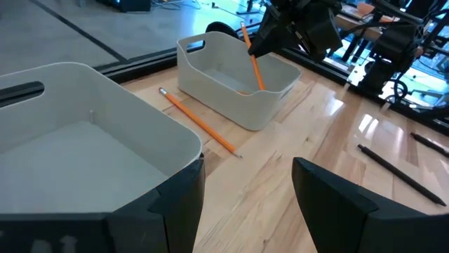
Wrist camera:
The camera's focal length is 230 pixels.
The side-to-side move that centers the gripper on the orange pencil at <228, 146> is 0.01 m left.
The remaining forward travel before the fingers are even with the orange pencil at <228, 146> is 0.20 m.
Aligning the claw with the black pen at <400, 174> in the gripper frame takes 0.28 m right and 0.14 m down.
